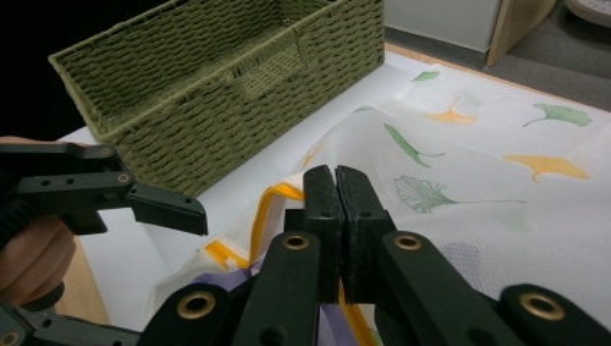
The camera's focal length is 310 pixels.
For my depth test, please say which of the point at [385, 146] and the point at [562, 323] is the farther object. -> point at [385, 146]
How far is the point at [592, 59] from me, looking through this camera in inches? -> 48.5
distance camera the basket at [238, 80]
[inches] -> 12.7
